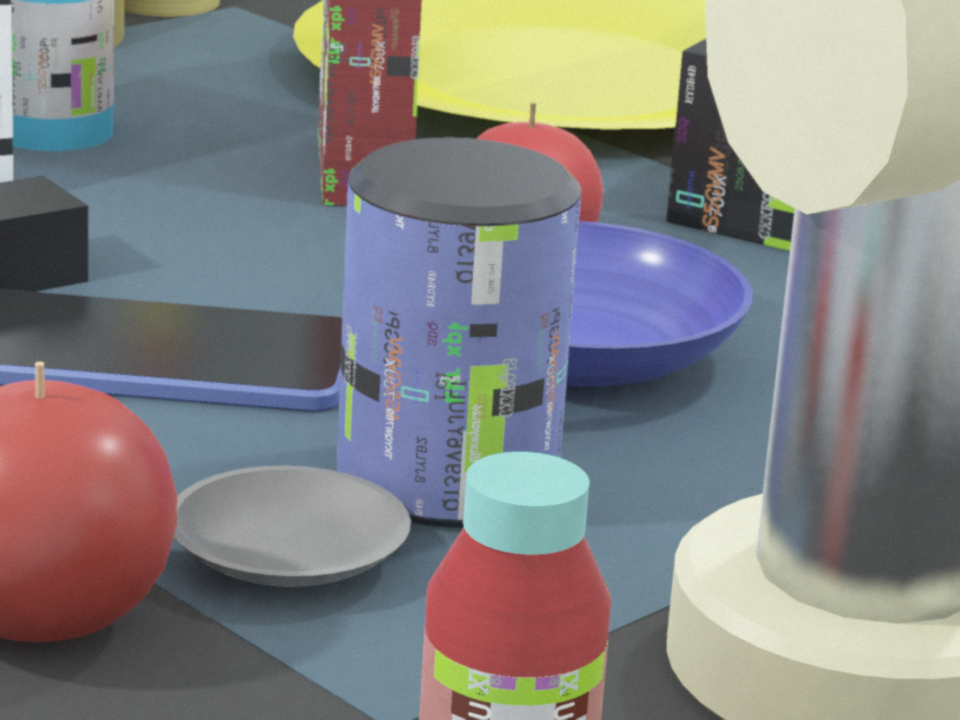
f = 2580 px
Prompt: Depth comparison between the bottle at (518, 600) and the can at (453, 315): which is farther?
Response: the can

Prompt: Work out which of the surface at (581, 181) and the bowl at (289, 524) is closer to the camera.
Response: the bowl at (289, 524)

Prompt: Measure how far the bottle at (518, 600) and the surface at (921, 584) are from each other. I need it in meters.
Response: 0.147m

